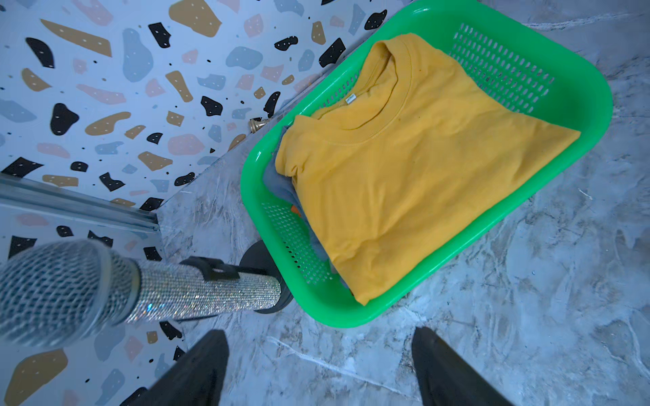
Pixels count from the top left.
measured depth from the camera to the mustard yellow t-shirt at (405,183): 10.2 inches
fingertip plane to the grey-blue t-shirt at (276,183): 9.0 inches
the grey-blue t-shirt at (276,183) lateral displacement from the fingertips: Left by 2.4 inches
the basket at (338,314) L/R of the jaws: Right
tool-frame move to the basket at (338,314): Right by 0.7 inches / down by 4.6 inches / forward by 4.2 inches
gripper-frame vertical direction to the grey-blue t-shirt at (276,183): Down
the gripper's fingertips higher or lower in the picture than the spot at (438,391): Higher
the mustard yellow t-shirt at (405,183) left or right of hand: Right
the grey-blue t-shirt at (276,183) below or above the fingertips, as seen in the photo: Above
